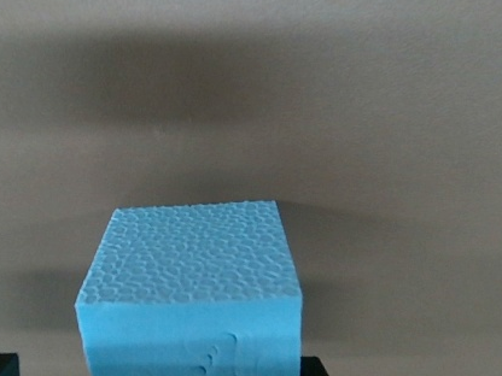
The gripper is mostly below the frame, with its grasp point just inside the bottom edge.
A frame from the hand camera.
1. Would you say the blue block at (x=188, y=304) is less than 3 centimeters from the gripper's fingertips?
No
